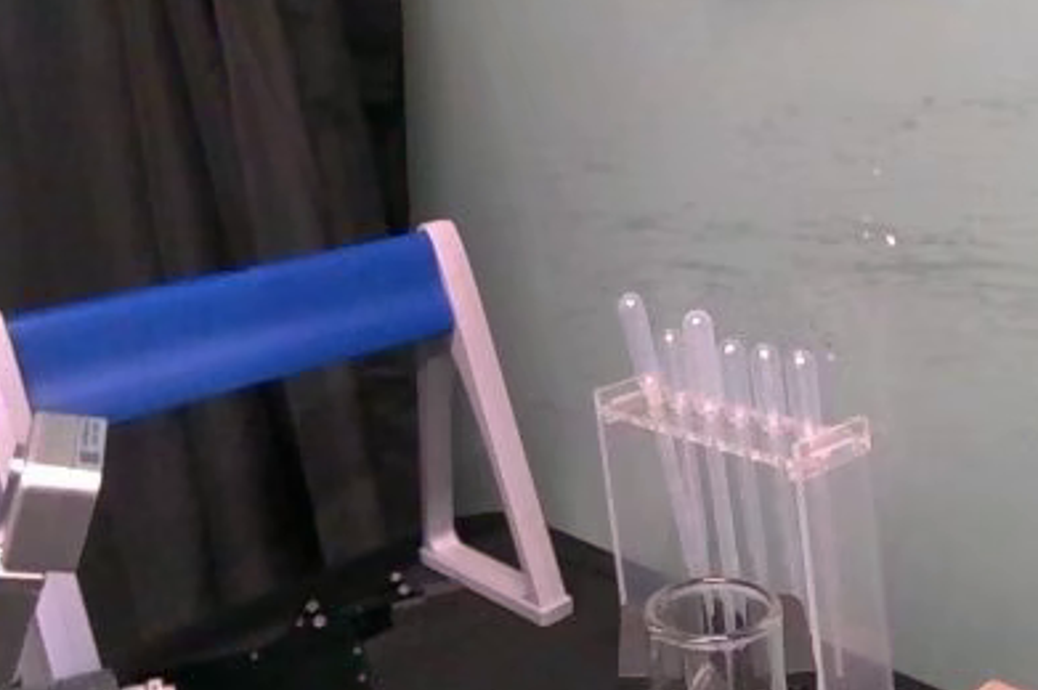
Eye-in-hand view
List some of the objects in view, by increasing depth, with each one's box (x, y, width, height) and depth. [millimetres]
1. clear test tube: [749, 342, 61, 271], 479 mm
2. clear test tube: [722, 337, 56, 255], 501 mm
3. clear test tube: [682, 310, 64, 266], 517 mm
4. clear test tube: [605, 292, 99, 310], 547 mm
5. clear test tube: [661, 329, 50, 247], 575 mm

